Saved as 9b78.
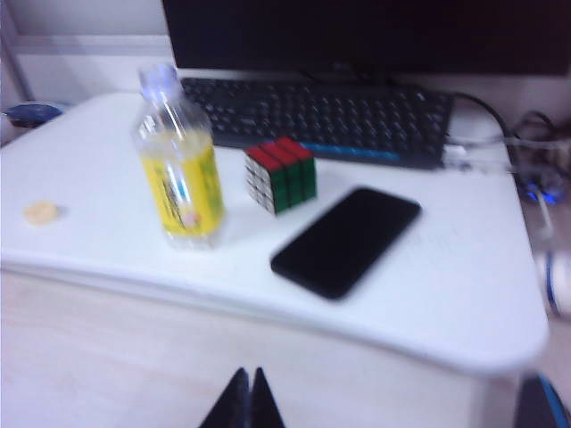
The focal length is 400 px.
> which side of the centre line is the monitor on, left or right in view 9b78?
right
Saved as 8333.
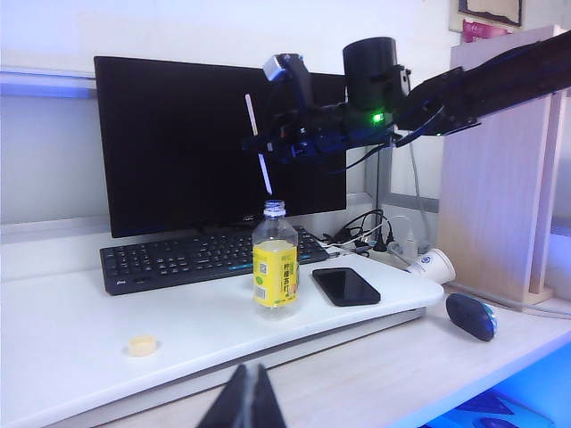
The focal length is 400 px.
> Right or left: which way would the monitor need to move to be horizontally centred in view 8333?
right
